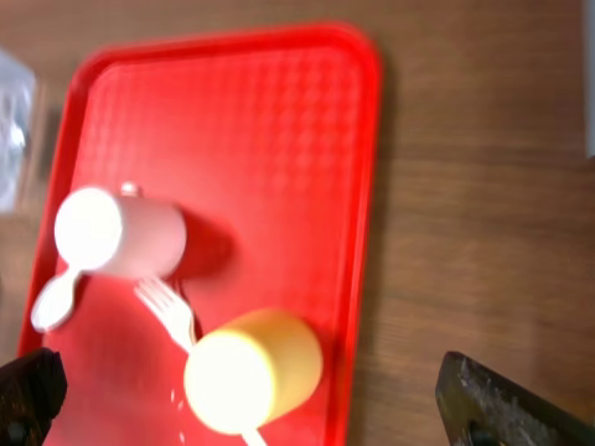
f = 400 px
Question: width of the yellow cup at <254, 361>? [m] Roughly is fine.
Answer: About 0.06 m.

Question: What's the camera's distance to the yellow cup at <254, 361>? [m] Roughly is fine.
Answer: About 0.22 m.

